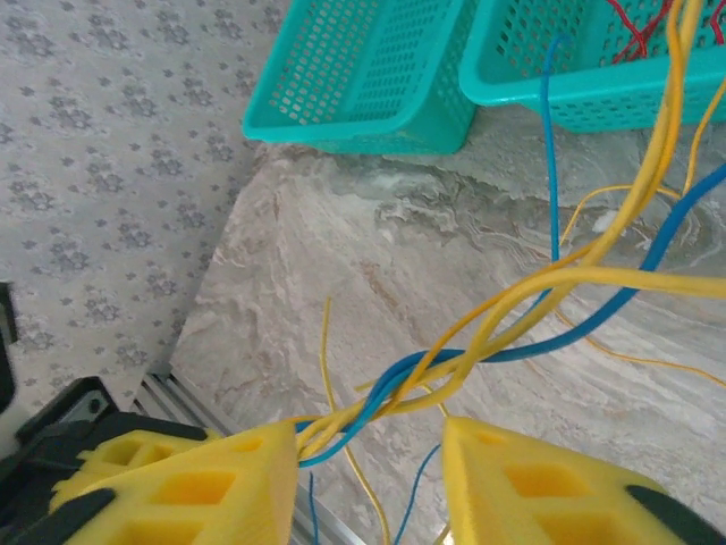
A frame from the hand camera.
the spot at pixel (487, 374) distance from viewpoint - 33.0 centimetres.
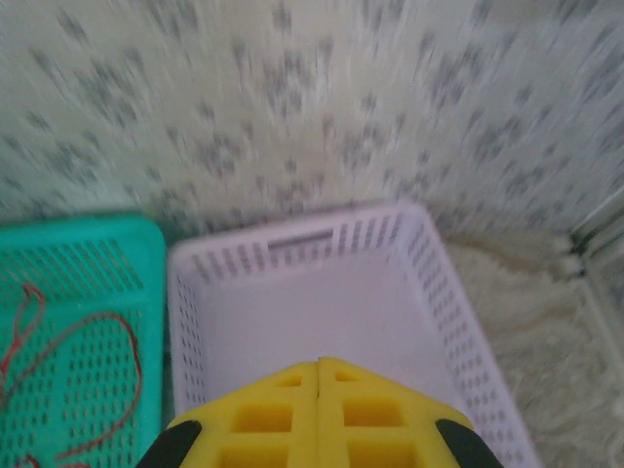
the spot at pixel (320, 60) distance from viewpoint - 24.1 centimetres.
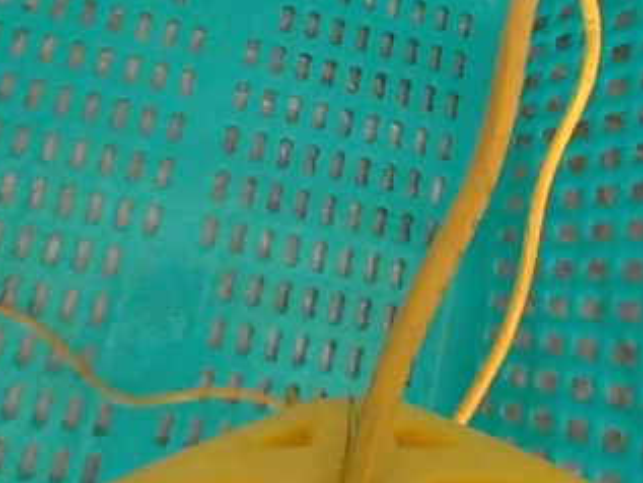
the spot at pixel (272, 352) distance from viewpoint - 25.9 centimetres.
